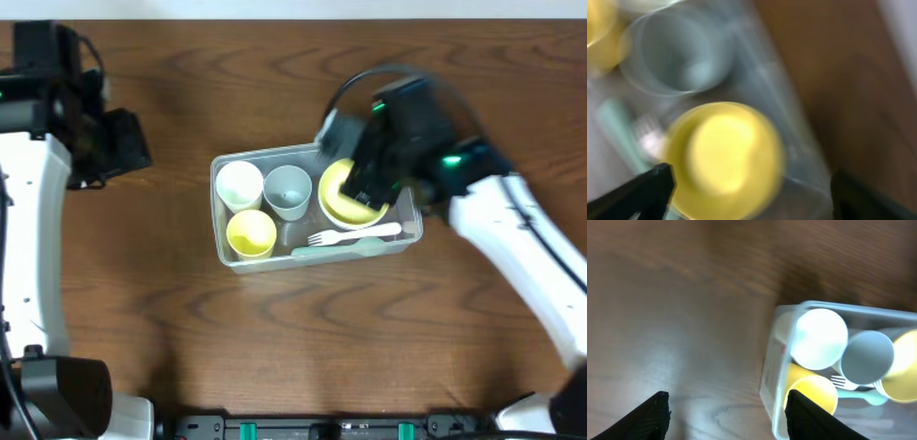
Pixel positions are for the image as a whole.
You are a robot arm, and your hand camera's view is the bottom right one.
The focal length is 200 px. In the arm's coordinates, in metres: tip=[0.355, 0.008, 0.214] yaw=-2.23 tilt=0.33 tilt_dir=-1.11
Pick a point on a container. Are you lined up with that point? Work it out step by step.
Container: at (771, 373)
Where the gripper would land: (701, 329)
Gap right in the image ≈ 0.099 m
Gap up in the image ≈ -0.059 m
Image right, in the arm's axes = (cos(yaw), sin(yaw)) = (cos(-2.23), sin(-2.23)) = (-0.612, -0.790)
Image up, in the arm's axes = (-sin(yaw), cos(yaw)) = (0.790, -0.612)
Move = gap right · image right + gap up · image up = 0.099 · (-0.612, -0.790) + (-0.059) · (0.790, -0.612) = (-0.107, -0.042) m
New position = tip + move = (0.355, 0.008) + (-0.107, -0.042) = (0.248, -0.034) m
Length of the move = √((-0.107)² + (-0.042)²) = 0.115 m
Lined up (within 0.02 m)? 0.115 ≥ 0.02, so no
